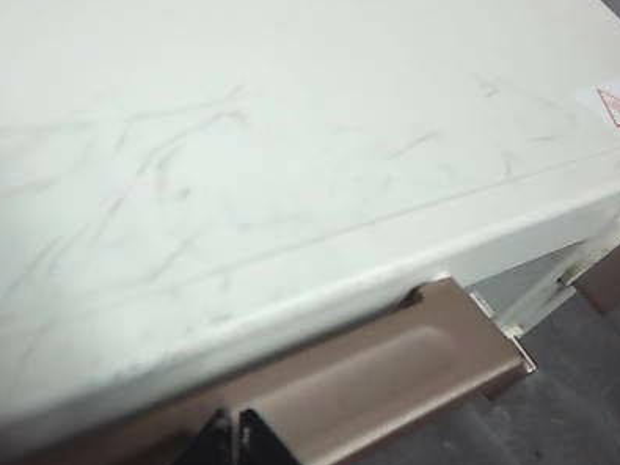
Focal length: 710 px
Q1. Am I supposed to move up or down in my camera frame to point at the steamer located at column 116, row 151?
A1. Up

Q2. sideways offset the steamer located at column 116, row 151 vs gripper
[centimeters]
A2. Left by 2.6 centimetres

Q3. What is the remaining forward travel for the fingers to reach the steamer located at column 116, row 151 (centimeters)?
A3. 4.2 centimetres

